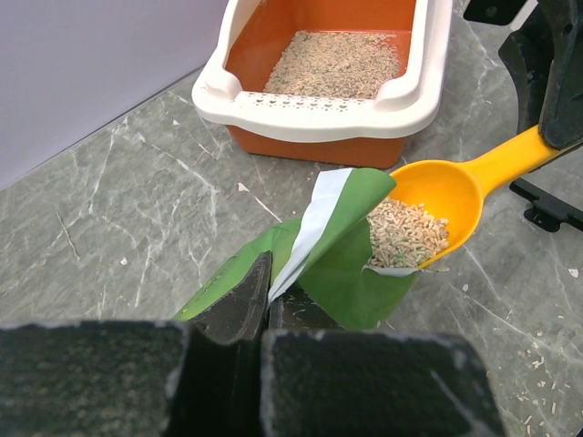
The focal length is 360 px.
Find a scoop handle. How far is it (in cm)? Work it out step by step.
Position in the image: (525, 152)
Edge pixels: (502, 144), (520, 175)
Size in pixels = √((520 − 502)² + (175 − 144)²) = 36 px
Actual size ≈ 2.2 cm
Distance from the camera = focal length × actual size ÷ size in pixels = 360 × 2.2 ÷ 36 = 22.0 cm
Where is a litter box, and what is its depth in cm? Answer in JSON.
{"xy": [359, 132], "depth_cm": 36.5}
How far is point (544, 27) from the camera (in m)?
0.256
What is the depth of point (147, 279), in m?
0.427
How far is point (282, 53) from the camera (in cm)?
61.2
